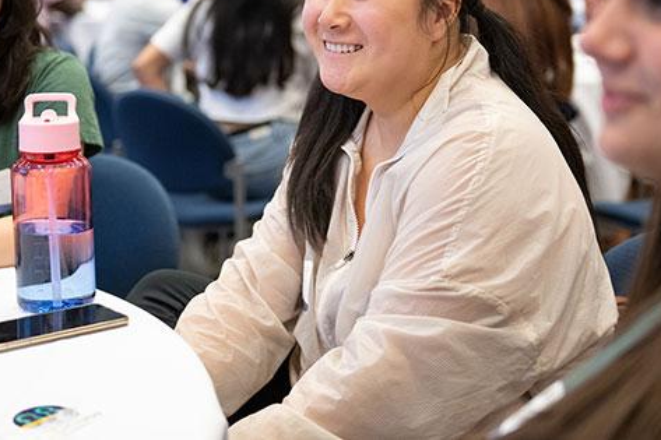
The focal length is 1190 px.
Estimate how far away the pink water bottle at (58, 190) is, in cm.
209.8
